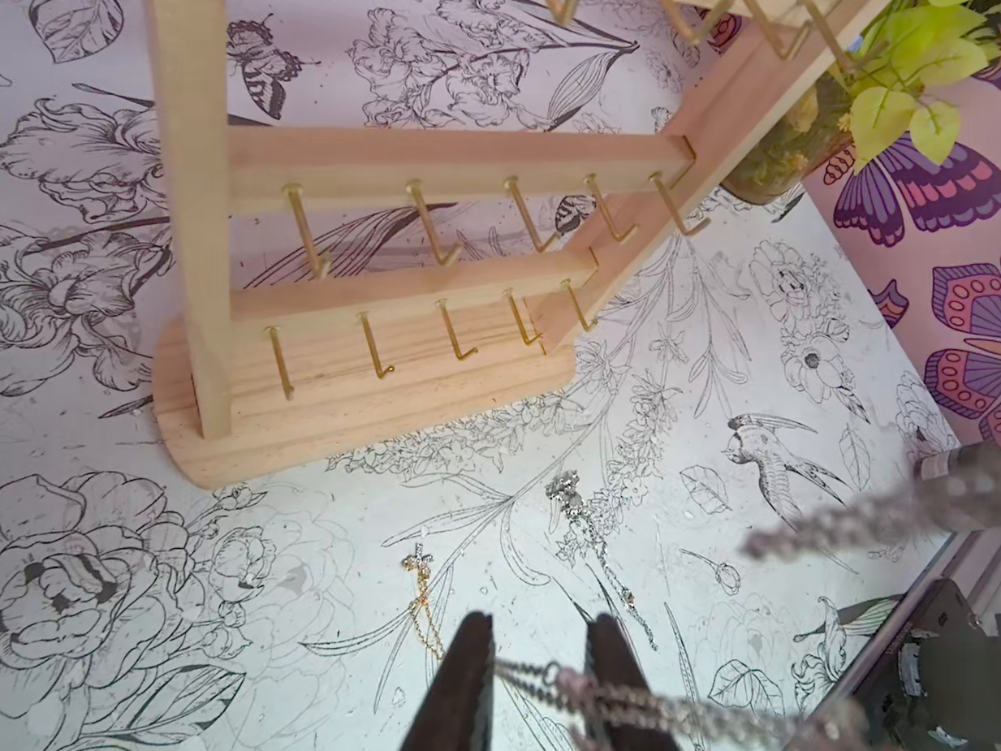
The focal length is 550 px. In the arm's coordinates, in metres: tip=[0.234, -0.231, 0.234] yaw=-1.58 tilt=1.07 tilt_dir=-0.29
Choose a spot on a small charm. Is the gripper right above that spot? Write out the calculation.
Small charm: pixel (422, 592)
Going straight down, the gripper lands at: (338, 665)
Gap right in the picture ~ 0.038 m
Gap up in the picture ~ 0.032 m
Picture right, in the arm's axes = (cos(yaw), sin(yaw)) = (cos(-1.58), sin(-1.58)) = (-0.009, -1.000)
Picture up, in the arm's axes = (-sin(yaw), cos(yaw)) = (1.000, -0.009)
Move = gap right * picture right + gap up * picture up = 0.038 * (-0.009, -1.000) + 0.032 * (1.000, -0.009) = (0.032, -0.038) m
Goal = tip + move = (0.234, -0.231) + (0.032, -0.038) = (0.266, -0.269) m
Length of the move = sqrt(0.032**2 + (-0.038)**2) = 0.050 m
Lined up (within 0.02 m)? 0.050 >= 0.02, so no
